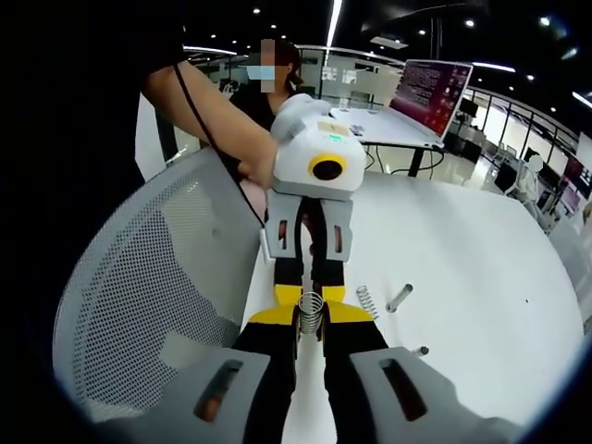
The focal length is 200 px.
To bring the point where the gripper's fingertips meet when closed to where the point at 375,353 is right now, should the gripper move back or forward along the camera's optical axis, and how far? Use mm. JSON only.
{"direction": "back", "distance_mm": 72}

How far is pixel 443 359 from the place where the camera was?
16.3 cm

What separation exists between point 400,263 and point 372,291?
0.084 metres

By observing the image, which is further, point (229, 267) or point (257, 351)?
point (229, 267)

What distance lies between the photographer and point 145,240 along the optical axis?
0.507 feet

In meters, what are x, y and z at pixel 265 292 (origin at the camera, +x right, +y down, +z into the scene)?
(-0.054, 0.101, 0.257)

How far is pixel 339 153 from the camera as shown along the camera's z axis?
13.0 cm

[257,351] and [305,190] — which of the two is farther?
[305,190]

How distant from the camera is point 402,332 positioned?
8.16 inches

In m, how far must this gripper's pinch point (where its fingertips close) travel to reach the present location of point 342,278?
0.045

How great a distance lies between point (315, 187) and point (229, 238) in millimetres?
174

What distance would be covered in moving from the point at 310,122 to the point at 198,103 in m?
0.175

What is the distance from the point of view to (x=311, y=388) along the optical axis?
0.515 feet

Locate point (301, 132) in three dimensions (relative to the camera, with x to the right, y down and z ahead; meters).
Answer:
(-0.002, -0.064, 0.133)

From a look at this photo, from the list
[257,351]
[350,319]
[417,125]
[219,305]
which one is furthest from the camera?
[417,125]

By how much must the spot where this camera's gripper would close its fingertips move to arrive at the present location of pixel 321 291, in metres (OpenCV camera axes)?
(0.010, -0.004, 0.026)

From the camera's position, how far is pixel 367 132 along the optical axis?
1.341 feet

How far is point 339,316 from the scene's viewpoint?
88 mm

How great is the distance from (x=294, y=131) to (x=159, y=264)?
0.189 meters

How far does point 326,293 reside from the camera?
151 millimetres

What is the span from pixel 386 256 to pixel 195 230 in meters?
0.296

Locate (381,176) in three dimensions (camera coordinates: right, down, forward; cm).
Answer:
(23.3, -13.2, 54.7)

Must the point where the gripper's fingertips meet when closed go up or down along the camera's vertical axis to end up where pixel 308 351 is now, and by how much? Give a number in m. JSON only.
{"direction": "down", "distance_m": 0.093}

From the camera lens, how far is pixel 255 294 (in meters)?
0.254

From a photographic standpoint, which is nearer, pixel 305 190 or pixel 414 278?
pixel 305 190

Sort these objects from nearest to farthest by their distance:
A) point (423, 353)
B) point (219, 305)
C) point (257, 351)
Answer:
point (257, 351) → point (423, 353) → point (219, 305)

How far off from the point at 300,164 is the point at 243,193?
0.205 m
